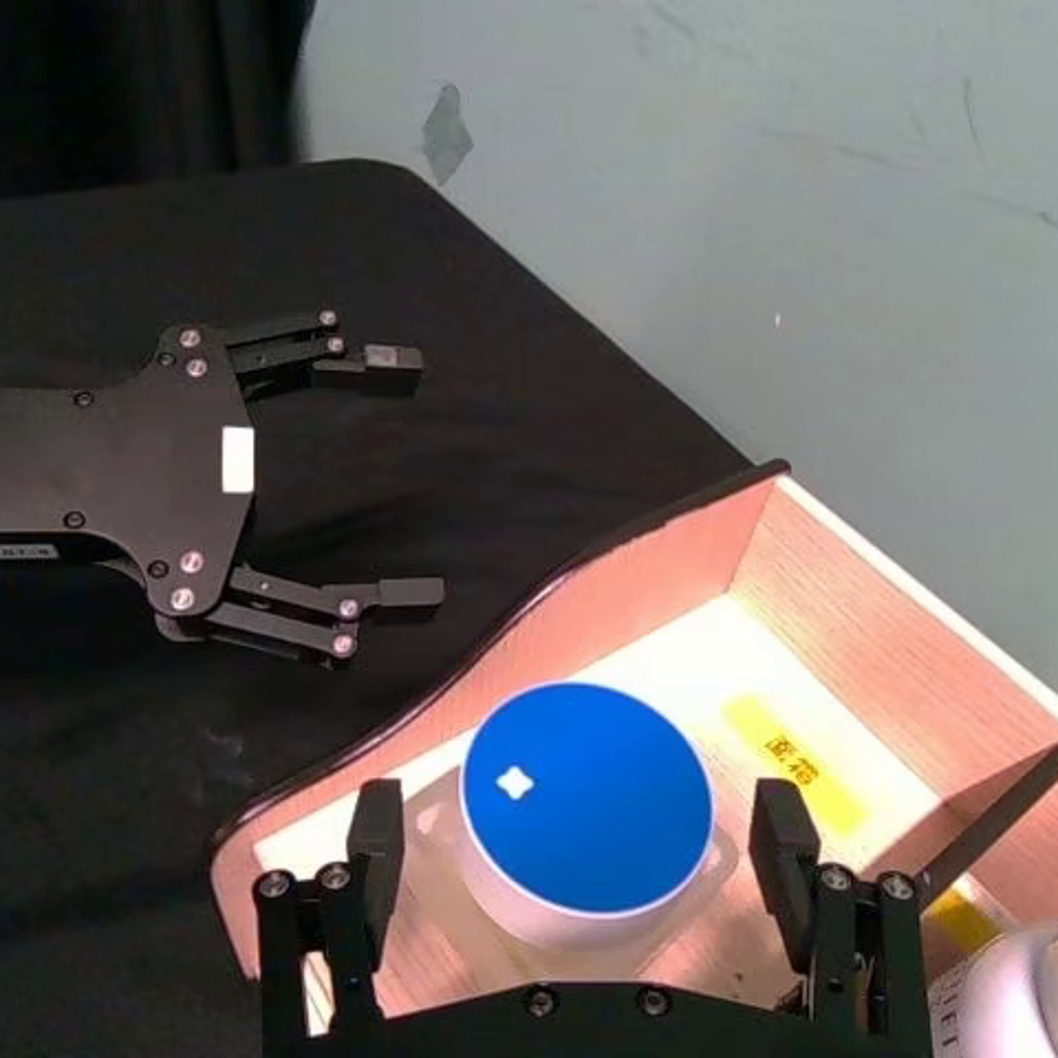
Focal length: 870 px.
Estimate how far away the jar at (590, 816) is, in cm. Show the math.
Physical size ≈ 5.1 cm
Edge pixels: (461, 816), (713, 816)
Apparent size = 713 - 461 = 252 px
Distance = focal length × physical size / apparent size = 870 × 5.1 / 252 = 17.6 cm
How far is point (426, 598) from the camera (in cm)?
24.0
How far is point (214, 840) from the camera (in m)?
0.212
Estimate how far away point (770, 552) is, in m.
0.277
